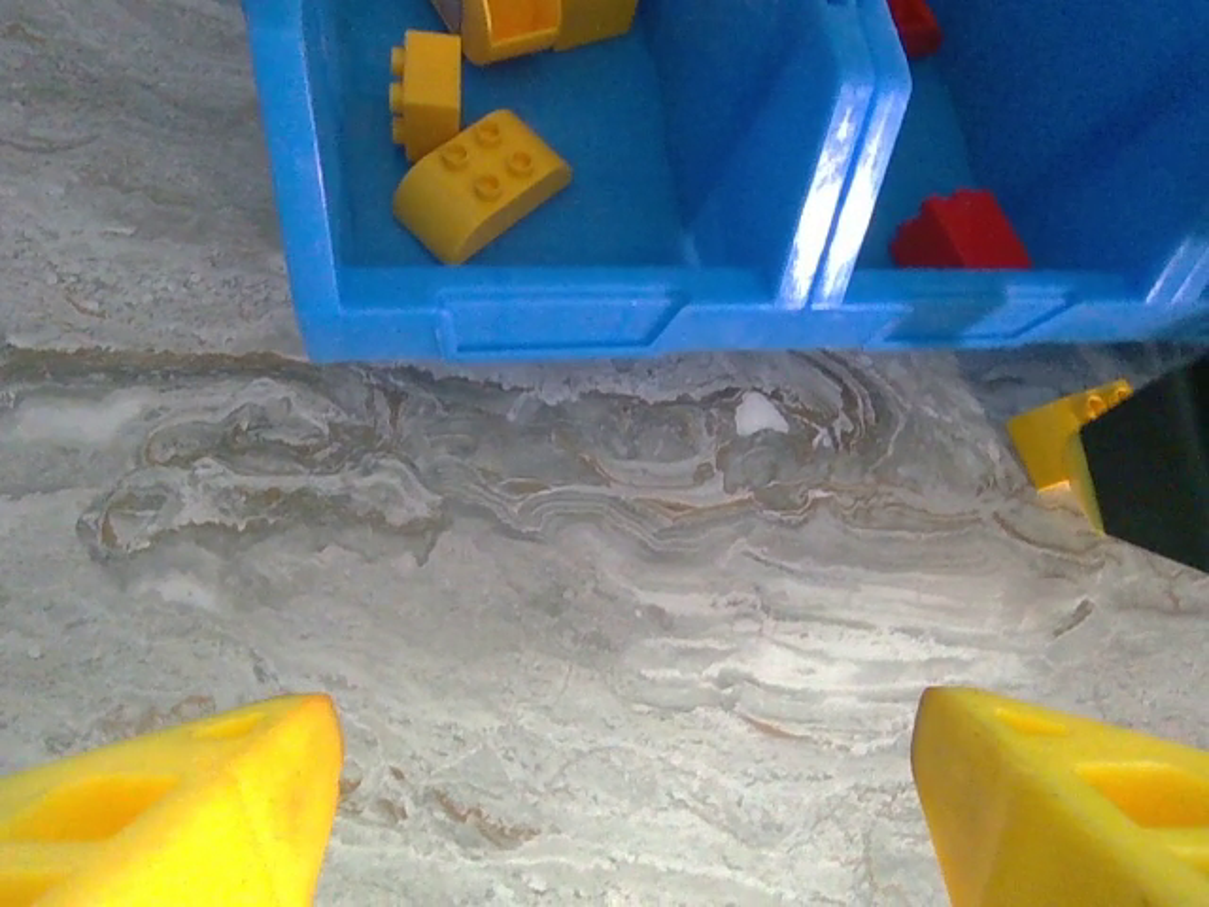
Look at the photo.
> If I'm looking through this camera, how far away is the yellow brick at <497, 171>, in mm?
Looks like 262 mm.
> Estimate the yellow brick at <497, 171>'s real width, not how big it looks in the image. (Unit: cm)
My estimate is 3.5 cm.
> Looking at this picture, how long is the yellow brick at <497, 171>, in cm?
I make the yellow brick at <497, 171> about 5.7 cm.
